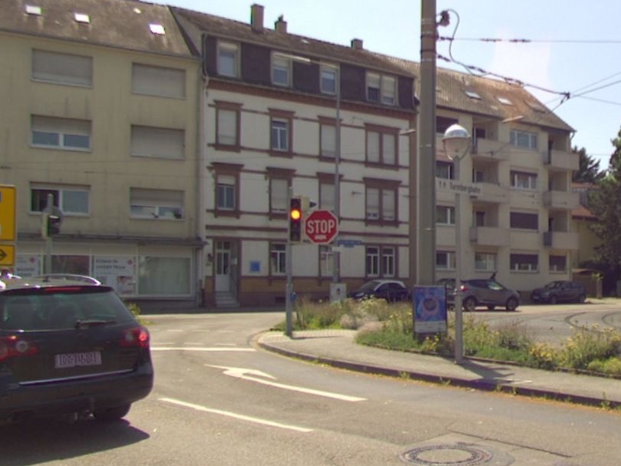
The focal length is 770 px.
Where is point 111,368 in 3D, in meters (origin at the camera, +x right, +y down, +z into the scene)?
(-1.77, 1.21, 7.44)

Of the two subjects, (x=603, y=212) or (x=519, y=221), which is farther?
(x=603, y=212)

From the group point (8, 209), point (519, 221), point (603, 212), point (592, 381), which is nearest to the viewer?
point (592, 381)

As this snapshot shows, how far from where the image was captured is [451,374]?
10.8 meters

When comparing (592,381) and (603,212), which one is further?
(603,212)

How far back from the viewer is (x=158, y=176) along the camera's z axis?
3955 cm

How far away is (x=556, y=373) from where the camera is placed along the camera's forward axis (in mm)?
10534

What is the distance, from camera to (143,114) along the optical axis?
130 feet

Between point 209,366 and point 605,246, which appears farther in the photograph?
point 605,246

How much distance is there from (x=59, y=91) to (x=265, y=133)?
9.88 m

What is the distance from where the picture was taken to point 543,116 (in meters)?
54.2

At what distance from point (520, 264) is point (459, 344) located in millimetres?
38470

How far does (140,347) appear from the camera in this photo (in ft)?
24.8

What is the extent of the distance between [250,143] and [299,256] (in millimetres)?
6422

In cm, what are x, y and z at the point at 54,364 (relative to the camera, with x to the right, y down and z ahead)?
(-217, 112, 716)

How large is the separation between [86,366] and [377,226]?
3811cm

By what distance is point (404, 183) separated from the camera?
151 feet

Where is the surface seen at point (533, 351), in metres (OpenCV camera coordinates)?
(3.58, 1.87, 11.88)

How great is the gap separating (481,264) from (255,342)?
106ft

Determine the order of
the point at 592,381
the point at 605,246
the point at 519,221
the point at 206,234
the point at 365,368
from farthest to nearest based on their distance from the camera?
the point at 605,246 → the point at 519,221 → the point at 206,234 → the point at 365,368 → the point at 592,381

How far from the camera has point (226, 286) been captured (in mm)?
41761

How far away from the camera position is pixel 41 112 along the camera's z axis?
38.1m

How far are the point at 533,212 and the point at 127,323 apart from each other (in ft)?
153
